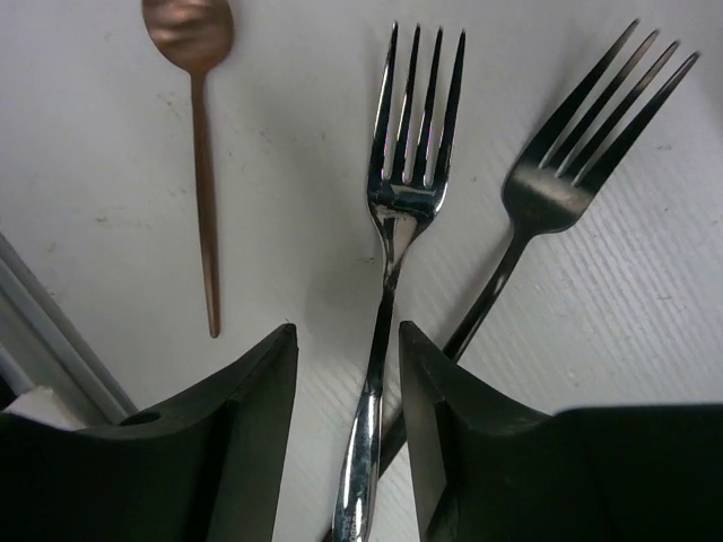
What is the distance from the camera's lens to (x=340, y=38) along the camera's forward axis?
0.459ft

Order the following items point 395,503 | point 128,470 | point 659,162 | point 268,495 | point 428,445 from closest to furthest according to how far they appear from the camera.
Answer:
point 128,470 → point 428,445 → point 268,495 → point 659,162 → point 395,503

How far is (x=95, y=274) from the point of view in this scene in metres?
0.170

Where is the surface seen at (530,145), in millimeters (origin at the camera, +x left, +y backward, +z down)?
(-51, -137, -40)

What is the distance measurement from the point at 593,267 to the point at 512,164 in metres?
0.043

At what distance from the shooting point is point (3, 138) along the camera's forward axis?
162 millimetres

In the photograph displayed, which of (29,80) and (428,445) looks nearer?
(428,445)

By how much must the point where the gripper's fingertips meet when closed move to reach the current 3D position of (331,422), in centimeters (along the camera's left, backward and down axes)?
(0.7, -2.3, 3.8)

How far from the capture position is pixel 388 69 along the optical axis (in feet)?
0.447

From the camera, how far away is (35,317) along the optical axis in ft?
0.585

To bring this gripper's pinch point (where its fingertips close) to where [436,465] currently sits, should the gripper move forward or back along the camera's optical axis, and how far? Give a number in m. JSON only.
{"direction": "back", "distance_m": 0.080}

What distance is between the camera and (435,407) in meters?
0.079

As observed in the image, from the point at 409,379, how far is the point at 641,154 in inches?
3.94

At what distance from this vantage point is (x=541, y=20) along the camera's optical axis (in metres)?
0.131

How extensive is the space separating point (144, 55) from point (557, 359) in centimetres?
17.5

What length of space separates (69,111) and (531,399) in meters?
0.194

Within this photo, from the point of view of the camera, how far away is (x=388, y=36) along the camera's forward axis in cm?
13.8

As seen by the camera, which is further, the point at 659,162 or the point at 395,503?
the point at 395,503

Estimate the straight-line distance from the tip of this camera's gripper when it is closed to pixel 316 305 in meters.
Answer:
0.019

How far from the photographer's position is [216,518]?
0.220 feet

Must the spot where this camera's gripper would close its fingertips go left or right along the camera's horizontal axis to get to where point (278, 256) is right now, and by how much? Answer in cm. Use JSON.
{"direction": "left", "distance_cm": 2.5}

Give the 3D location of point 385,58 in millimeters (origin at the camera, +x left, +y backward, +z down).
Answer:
(-7, -140, -68)

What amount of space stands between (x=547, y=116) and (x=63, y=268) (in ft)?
0.598

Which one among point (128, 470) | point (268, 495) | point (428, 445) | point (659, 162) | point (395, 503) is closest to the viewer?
point (128, 470)

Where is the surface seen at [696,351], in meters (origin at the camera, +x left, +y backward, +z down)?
(-0.111, -0.147, 0.026)

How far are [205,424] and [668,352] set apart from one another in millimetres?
150

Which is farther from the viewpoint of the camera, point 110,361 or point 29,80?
point 110,361
